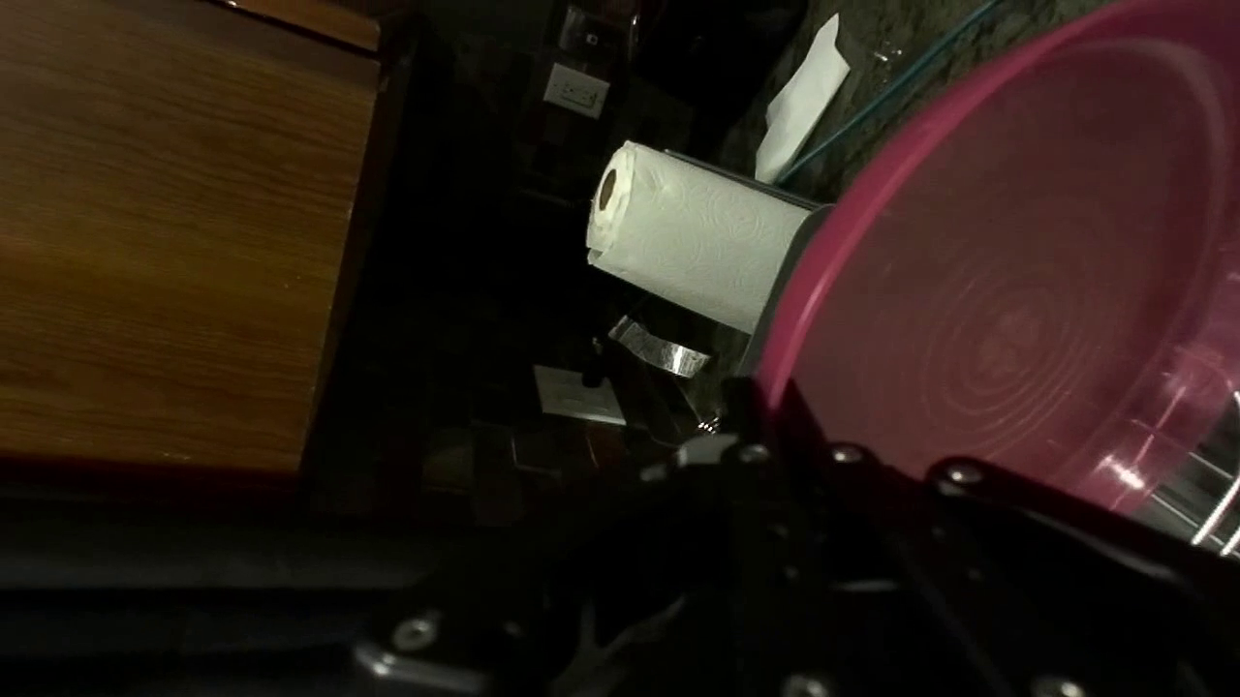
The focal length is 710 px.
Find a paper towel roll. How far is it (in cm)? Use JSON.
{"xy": [691, 233], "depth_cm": 66.9}
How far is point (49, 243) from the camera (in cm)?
49.9
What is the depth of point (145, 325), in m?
0.540
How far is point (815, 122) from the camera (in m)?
0.910
